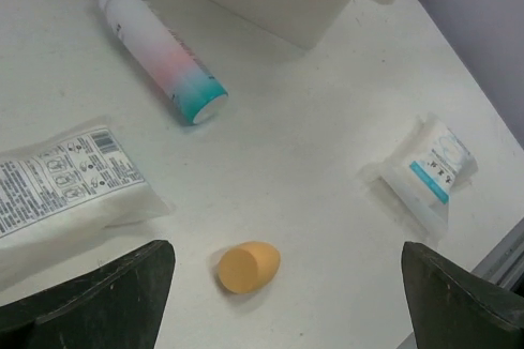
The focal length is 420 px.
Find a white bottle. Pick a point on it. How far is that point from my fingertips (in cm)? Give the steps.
Where the fingertips would meet: pixel (285, 250), depth ≈ 14.9 cm
White bottle: pixel (185, 80), depth ≈ 36.8 cm
Ahead = object depth - fingertip depth = 36.8 - 14.9 = 21.9 cm
Right of the fingertips ≈ -9.5 cm
Down from the fingertips ≈ -12.4 cm
Total distance = √(ahead² + right² + down²) = √(21.9² + (-9.5)² + (-12.4)²) = 26.9 cm
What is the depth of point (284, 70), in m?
0.492
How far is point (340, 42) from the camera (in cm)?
56.5
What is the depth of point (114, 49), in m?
0.390
